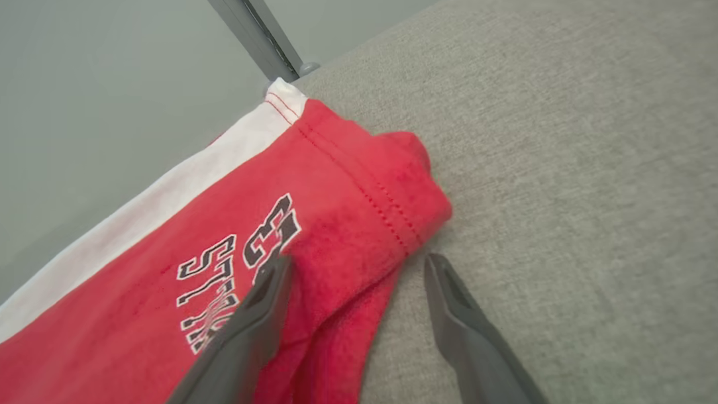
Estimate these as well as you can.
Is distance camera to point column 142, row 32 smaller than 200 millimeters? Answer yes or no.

No

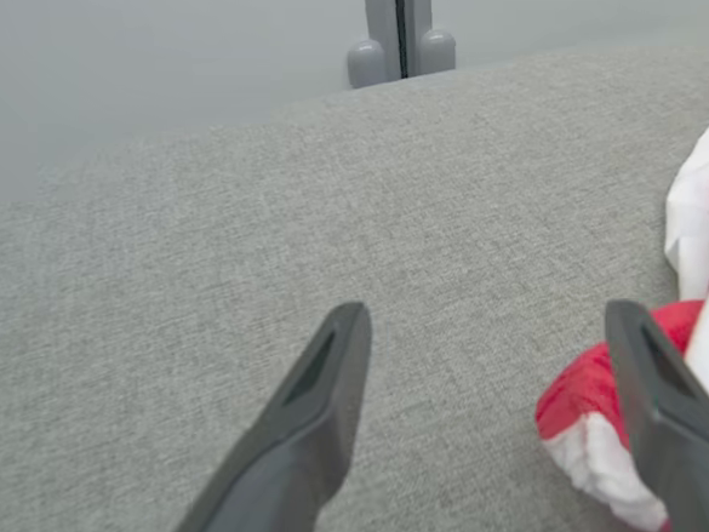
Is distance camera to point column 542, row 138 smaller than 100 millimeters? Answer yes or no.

No

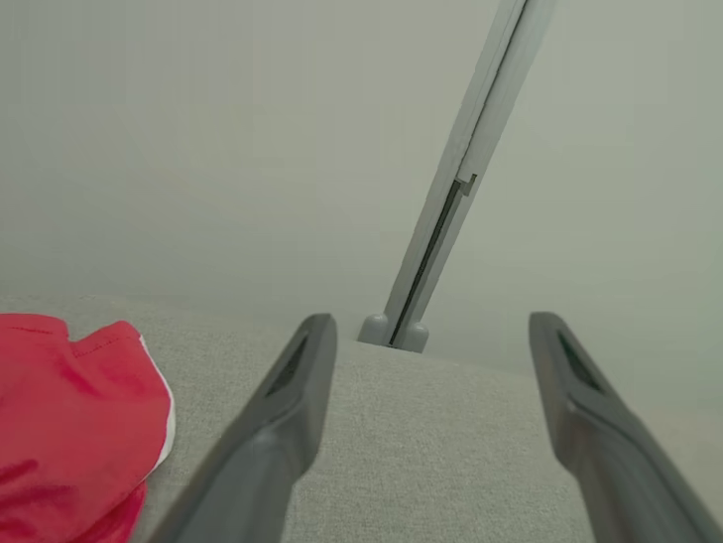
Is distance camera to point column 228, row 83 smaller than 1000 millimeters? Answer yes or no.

Yes

